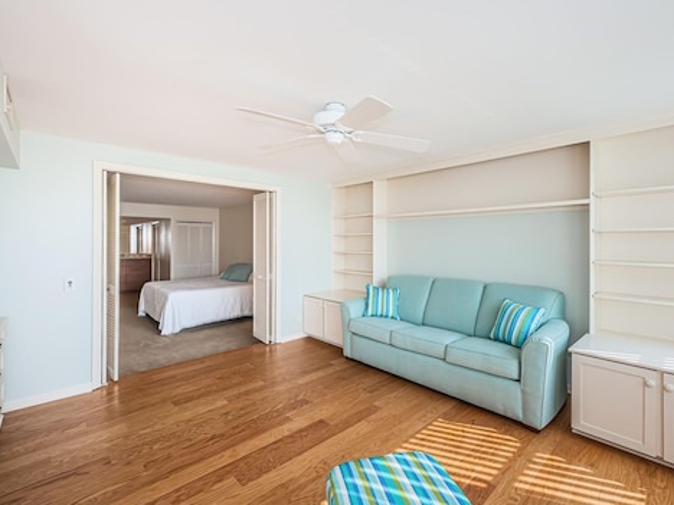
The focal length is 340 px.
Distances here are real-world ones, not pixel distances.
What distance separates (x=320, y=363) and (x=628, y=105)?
142 inches

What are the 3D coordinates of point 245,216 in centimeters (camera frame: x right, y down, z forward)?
(-211, -87, 810)

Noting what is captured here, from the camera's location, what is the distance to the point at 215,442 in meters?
2.45

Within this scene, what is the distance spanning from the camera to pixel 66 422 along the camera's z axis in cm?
276

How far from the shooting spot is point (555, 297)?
293cm

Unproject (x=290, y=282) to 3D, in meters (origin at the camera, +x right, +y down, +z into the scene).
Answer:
(-0.63, 0.41, 4.77)

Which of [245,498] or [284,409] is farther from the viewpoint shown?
[284,409]

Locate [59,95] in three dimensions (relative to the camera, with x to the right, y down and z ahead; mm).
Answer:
(-1784, -1023, 2278)

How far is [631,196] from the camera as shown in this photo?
2.56m

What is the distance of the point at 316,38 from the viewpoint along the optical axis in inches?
60.5

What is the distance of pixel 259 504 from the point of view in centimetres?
188

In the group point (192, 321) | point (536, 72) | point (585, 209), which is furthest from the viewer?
point (192, 321)

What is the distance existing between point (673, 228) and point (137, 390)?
14.9 ft

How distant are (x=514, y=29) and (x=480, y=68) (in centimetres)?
34

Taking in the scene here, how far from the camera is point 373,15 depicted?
137cm

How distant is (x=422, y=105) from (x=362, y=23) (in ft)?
3.17

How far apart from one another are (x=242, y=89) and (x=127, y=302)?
296 inches

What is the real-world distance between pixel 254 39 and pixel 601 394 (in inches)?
118

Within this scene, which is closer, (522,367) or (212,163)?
(522,367)

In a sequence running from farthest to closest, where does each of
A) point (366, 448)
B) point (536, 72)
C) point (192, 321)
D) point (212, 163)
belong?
1. point (192, 321)
2. point (212, 163)
3. point (366, 448)
4. point (536, 72)

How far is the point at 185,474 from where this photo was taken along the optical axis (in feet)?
6.98

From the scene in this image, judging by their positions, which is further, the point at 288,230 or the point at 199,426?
the point at 288,230

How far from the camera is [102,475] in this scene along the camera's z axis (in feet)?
7.01
